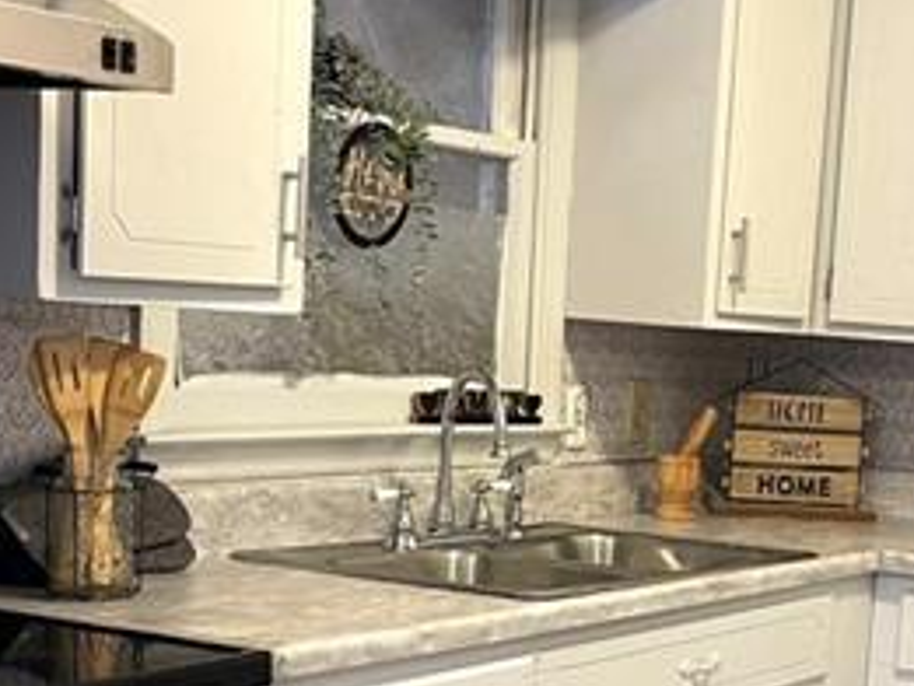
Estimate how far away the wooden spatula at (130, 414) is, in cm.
248.0
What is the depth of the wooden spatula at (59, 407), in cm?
244.1
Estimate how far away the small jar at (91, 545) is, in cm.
246.5
